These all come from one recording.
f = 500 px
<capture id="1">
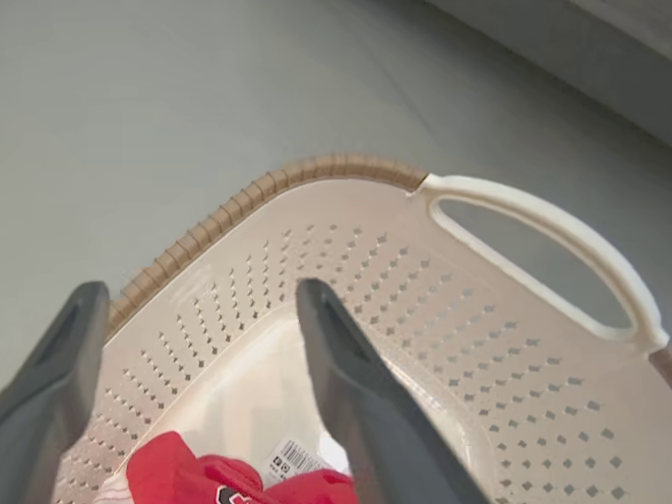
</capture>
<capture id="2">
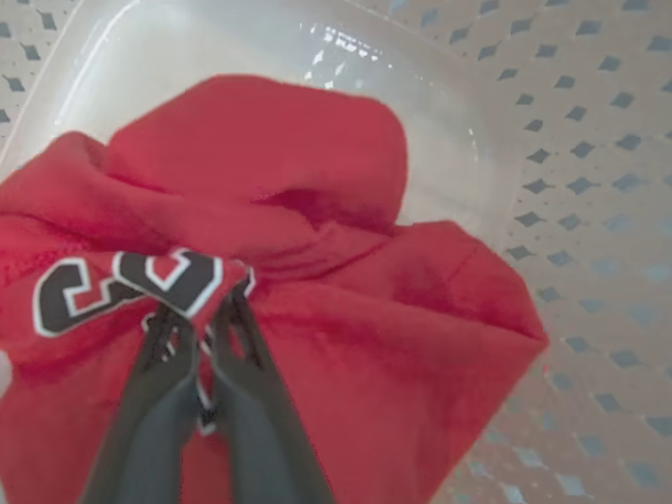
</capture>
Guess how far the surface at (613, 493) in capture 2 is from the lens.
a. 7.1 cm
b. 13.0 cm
b
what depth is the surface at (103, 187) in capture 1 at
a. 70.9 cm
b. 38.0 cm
b
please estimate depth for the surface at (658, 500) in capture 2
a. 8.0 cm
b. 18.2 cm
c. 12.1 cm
c
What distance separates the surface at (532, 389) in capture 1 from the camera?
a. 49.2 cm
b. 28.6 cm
b
